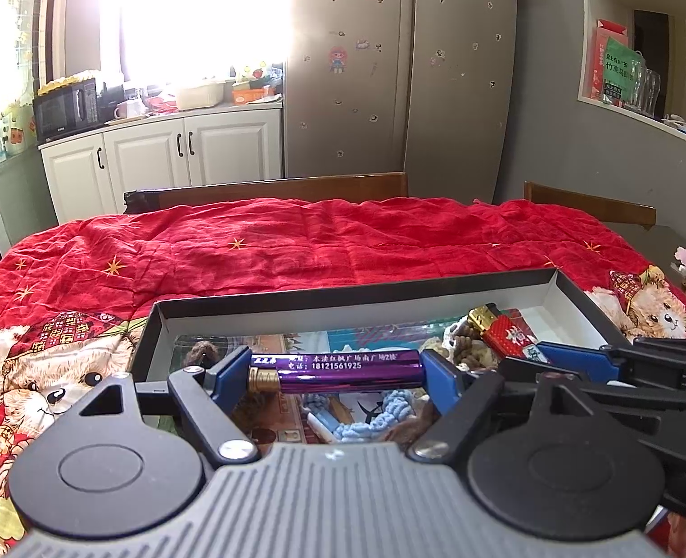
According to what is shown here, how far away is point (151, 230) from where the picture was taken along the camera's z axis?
13.51 inches

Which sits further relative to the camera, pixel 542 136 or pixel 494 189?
pixel 494 189

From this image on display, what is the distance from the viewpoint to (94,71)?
3.784 ft

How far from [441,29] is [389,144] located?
0.511m

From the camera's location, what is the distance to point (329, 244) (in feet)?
1.109

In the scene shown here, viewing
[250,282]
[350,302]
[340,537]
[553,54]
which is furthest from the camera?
[553,54]

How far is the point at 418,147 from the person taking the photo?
120.1 cm

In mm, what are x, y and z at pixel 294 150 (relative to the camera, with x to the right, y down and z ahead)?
(-175, -466, 1149)

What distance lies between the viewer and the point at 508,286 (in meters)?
0.247

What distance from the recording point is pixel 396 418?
0.480ft

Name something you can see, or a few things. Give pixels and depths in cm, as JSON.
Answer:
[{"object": "open box", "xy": [564, 296], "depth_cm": 24.0}]

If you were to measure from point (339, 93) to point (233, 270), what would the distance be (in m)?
0.997

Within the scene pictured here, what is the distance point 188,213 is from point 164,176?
129.2 cm

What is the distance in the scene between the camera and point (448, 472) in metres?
0.054

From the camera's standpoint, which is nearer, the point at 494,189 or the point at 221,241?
the point at 221,241

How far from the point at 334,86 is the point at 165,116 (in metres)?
0.820

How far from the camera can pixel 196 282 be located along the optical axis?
27.9cm

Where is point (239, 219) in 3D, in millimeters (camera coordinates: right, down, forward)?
(-119, -68, 367)
